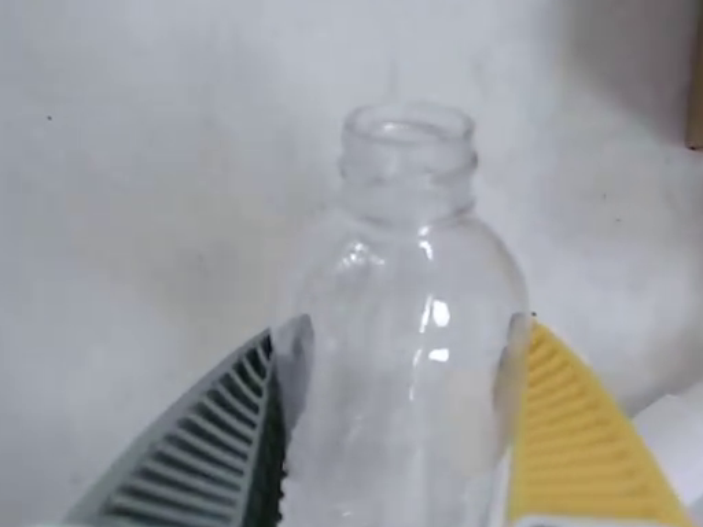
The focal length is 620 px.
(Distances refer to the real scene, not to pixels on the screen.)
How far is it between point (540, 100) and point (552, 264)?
40 millimetres

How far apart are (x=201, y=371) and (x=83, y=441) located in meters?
0.039

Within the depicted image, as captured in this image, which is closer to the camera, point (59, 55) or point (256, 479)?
point (256, 479)

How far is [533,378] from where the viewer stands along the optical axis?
0.134 m

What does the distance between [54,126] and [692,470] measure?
0.603ft

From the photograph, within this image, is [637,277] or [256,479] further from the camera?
[637,277]

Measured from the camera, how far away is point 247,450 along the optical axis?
0.371 feet

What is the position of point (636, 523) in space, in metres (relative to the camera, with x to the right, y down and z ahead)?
(0.043, 0.039, 0.094)

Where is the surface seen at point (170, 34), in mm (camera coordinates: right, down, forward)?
(-45, -57, 155)

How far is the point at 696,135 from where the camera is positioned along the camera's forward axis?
0.456 feet

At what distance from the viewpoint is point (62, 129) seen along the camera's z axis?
0.161 m

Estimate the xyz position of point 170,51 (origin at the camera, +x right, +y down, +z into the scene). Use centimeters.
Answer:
(-4.5, -5.3, 15.5)

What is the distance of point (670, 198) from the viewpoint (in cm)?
14.7

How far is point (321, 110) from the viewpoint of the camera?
0.153 m

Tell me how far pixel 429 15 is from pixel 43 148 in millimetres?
104

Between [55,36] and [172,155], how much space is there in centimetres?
4.2

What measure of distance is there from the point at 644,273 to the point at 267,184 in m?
0.096

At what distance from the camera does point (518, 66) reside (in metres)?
0.147

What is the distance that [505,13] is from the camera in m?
0.146

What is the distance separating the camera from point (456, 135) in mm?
149
